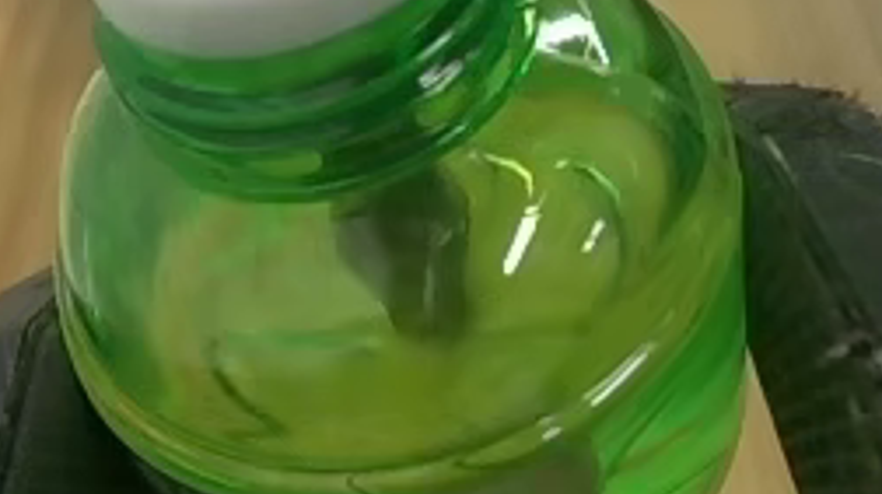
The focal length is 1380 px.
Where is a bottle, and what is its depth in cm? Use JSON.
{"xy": [400, 292], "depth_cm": 7.4}
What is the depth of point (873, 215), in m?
0.07
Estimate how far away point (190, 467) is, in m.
0.08
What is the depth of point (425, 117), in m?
0.07
